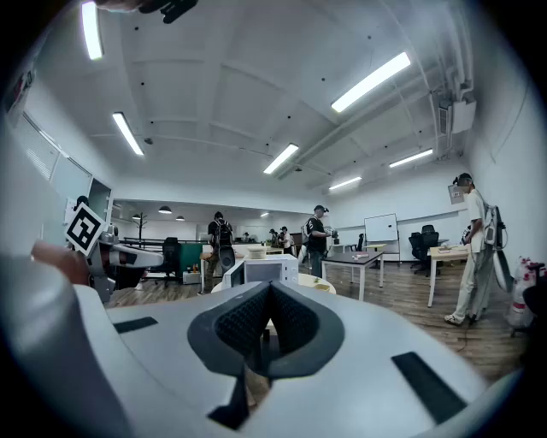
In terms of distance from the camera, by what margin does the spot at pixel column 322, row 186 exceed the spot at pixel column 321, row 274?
Around 3.30 metres
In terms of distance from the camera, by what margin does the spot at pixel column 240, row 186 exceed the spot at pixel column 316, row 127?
Around 1.55 metres
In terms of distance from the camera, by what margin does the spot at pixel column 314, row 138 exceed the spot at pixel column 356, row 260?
Around 1.22 metres
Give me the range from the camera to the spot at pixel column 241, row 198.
Around 4.16 metres
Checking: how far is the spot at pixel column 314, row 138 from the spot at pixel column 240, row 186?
Around 2.68 metres
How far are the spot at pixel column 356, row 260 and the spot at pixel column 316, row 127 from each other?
Around 3.00 metres
